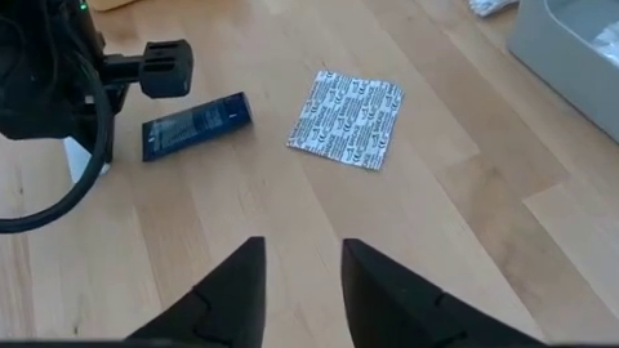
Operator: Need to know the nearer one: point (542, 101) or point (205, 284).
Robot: Point (205, 284).
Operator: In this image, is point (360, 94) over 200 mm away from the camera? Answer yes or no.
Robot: Yes.
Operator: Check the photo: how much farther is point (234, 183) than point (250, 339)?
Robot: 273 mm.
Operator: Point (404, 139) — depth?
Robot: 365 mm.
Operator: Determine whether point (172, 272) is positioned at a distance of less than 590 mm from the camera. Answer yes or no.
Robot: Yes.
